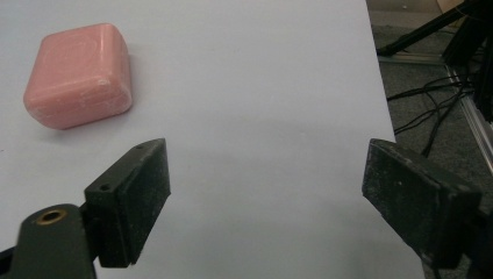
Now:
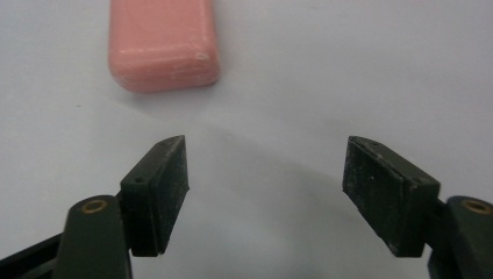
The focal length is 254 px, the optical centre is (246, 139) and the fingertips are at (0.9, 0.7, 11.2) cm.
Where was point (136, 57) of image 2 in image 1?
[47, 92]
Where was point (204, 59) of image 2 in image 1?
[105, 84]
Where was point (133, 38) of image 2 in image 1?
[46, 80]
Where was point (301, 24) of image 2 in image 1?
[203, 61]
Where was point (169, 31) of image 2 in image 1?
[78, 70]
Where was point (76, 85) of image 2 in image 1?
[3, 135]
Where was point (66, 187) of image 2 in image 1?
out of view
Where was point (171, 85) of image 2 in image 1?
[85, 115]
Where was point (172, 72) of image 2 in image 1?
[81, 100]
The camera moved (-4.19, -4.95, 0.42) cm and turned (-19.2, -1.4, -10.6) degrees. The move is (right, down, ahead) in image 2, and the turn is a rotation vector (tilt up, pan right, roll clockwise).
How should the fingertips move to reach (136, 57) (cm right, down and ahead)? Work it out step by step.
Same point in image 1: (47, 92)
Lens distortion: small
With the camera's turn undone = (47, 92) rotated by (19.2, 1.4, 10.6) degrees = (48, -46)
Shift in y = -46 - 57 = -103 px
Pixels from centre = -46 - 139 = -185 px
Depth = (focal length * move down - pixels from centre * move ahead) / shift = (254 * (-4.95) - (-185) * 0.42) / (-103) = (-1257.3 - (-77.7)) / (-103) = -1179.6 / (-103) = 11.5 cm
Right of the camera = (x - centre x) * depth / focal length = (136 - 246) * 11.5 / 254 = -5.0 cm
Down from the camera = (y - centre y) * depth / focal length = (57 - 139) * 11.5 / 254 = -3.7 cm
From the fingertips = (right, down, depth) - fingertips = (-5.0, -3.7, 11.5) - (0.9, 0.7, 11.2) = (-5.9, -4.4, 0.3) cm
Between the fingers? no
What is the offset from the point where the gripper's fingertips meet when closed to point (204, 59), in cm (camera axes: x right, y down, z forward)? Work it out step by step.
Same point in image 1: (105, 84)
Lens distortion: small
With the camera's turn undone = (105, 84) rotated by (19.2, 1.4, 10.6) degrees = (114, -45)
Shift in y = -45 - 59 = -104 px
Pixels from centre = -45 - 139 = -184 px
Depth = (focal length * move down - pixels from centre * move ahead) / shift = (254 * (-4.95) - (-184) * 0.42) / (-104) = (-1257.3 - (-77.28)) / (-104) = -1180.02 / (-104) = 11.3 cm
Right of the camera = (x - centre x) * depth / focal length = (204 - 246) * 11.3 / 254 = -1.9 cm
Down from the camera = (y - centre y) * depth / focal length = (59 - 139) * 11.3 / 254 = -3.6 cm
From the fingertips = (right, down, depth) - fingertips = (-1.9, -3.6, 11.3) - (0.9, 0.7, 11.2) = (-2.8, -4.3, 0.1) cm
Between the fingers? no
